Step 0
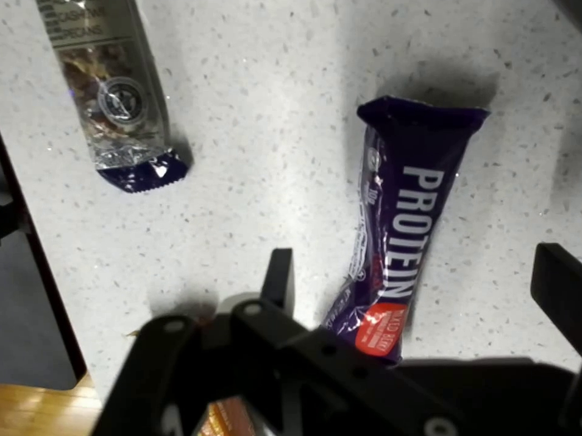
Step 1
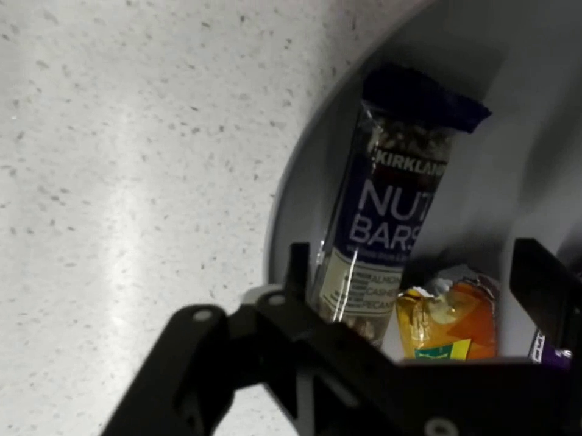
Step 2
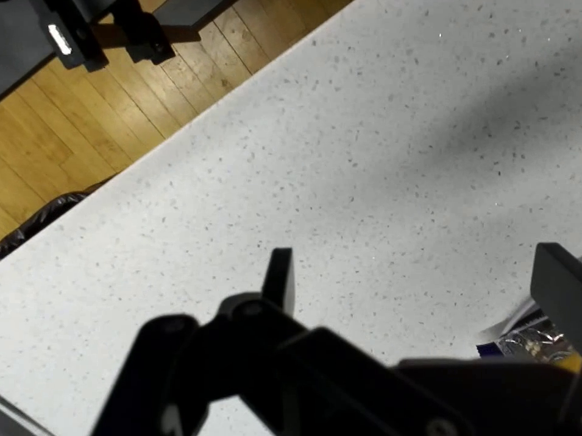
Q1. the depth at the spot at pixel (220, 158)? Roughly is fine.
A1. ~28 centimeters

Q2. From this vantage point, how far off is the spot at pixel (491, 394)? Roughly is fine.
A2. ~8 centimeters

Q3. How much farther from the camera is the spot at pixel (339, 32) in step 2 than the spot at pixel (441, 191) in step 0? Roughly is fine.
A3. 7 centimeters

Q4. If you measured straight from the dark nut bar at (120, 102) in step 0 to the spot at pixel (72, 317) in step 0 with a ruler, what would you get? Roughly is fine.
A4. ~15 centimeters

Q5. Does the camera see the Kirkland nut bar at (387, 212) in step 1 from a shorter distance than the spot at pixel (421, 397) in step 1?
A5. No

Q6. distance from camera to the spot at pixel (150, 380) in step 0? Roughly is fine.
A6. ~9 centimeters

